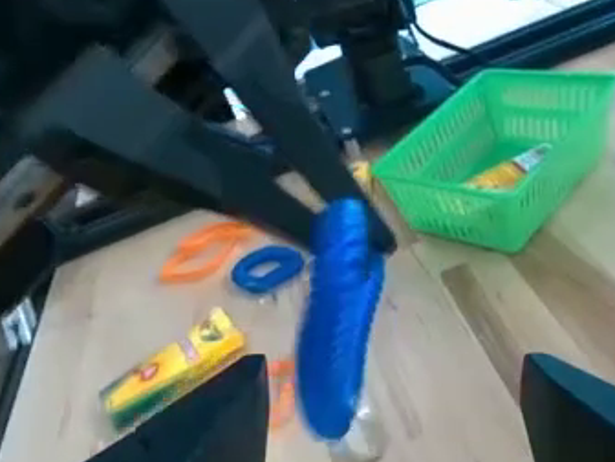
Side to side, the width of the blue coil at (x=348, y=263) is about 1.3 cm.
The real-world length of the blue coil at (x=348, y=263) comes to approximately 5.0 cm.
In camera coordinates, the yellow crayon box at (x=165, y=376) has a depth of 37.2 cm.
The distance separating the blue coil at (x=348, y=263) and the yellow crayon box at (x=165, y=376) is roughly 28.8 cm.
